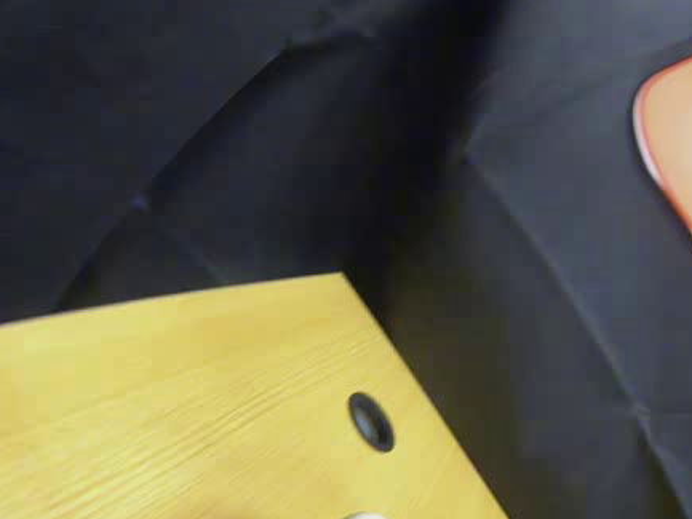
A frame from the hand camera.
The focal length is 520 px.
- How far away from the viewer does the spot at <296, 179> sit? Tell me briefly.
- Around 48.5 centimeters.
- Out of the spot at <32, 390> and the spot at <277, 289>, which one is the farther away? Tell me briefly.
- The spot at <277, 289>, I'd say.
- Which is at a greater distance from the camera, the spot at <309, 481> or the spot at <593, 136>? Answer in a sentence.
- That would be the spot at <593, 136>.
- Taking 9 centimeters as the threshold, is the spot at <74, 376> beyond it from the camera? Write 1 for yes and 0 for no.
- 1
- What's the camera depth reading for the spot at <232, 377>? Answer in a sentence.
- The camera is 24.1 centimeters from the spot at <232, 377>.
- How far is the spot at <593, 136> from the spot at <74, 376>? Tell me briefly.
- About 43.5 centimeters, straight-line.
